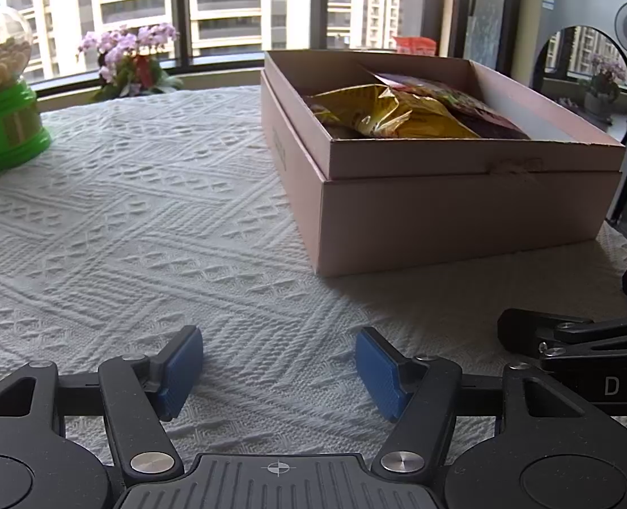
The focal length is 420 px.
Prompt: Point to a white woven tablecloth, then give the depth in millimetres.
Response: 77,232, 219 mm

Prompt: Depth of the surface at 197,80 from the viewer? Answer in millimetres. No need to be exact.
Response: About 1842 mm

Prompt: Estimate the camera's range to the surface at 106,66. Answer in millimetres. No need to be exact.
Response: About 1462 mm

